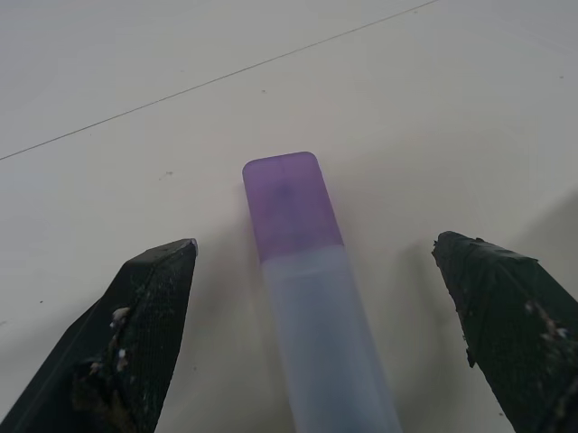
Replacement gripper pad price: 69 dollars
Q: In terms of distance to the camera, which is greater: the point at pixel (293, 216) or pixel (480, 301)?
A: the point at pixel (293, 216)
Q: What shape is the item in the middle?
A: Long, narrow bar
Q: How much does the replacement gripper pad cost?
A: The replacement gripper pad costs 69 dollars.
Q: What is the depth value of pixel (162, 95)?
A: around 161 mm
Q: how far is it pixel (389, 310) to the point at pixel (293, 216)
A: around 42 mm
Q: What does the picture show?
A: A two-tone purple and pale bluish-white bar lies on a whitish surface between two dark gripper fingers.
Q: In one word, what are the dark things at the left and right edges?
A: Fingers
